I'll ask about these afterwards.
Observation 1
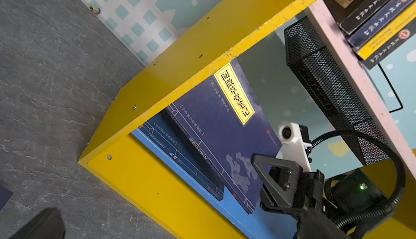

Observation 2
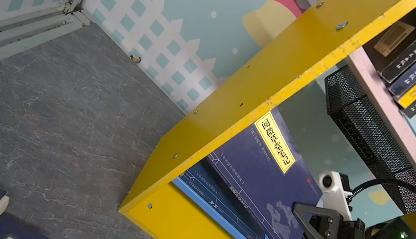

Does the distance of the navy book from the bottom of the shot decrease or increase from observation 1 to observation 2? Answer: decrease
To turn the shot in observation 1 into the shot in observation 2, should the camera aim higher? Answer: yes
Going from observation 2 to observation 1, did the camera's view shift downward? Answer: yes
